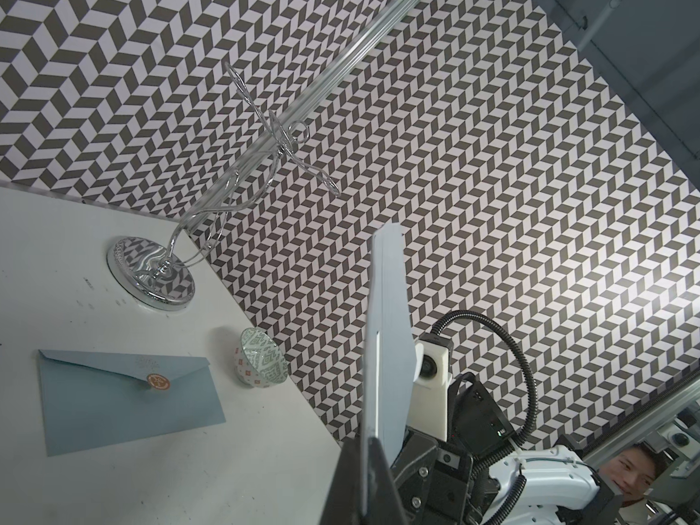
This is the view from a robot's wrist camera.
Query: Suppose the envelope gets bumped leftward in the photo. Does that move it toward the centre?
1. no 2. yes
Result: 1
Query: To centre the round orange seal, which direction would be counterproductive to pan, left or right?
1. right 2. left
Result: 1
